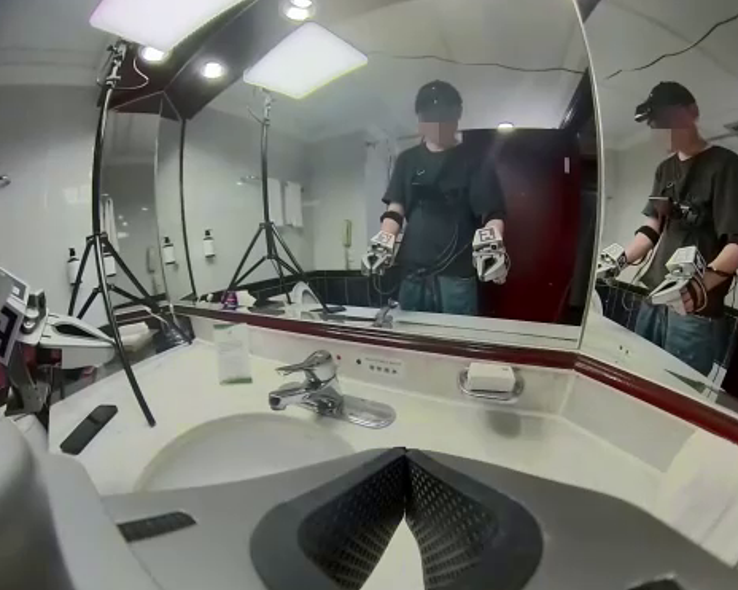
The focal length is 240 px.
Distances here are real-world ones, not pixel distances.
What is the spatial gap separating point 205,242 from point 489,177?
1546mm

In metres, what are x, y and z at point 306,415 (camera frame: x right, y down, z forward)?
(-0.125, 0.226, 0.421)

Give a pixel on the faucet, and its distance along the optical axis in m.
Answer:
[314,384], 0.403 m

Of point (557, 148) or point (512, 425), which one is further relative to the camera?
point (557, 148)

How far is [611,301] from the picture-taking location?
4.293 ft

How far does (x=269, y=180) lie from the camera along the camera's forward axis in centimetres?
169.1

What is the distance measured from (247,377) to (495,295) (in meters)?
1.494

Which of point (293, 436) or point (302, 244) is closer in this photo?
point (293, 436)

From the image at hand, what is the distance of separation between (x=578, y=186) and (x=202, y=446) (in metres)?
2.090

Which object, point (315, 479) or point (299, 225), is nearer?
point (315, 479)

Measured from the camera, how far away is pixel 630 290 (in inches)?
47.03

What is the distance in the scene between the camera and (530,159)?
123.2 cm

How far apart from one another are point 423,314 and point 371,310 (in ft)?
0.804

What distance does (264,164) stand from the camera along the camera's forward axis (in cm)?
94.3

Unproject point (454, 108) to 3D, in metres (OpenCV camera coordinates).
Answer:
(0.317, -0.780, 0.835)

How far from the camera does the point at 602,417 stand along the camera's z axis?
23.8 cm

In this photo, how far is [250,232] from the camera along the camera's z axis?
64.23 inches

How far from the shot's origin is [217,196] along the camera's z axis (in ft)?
4.623
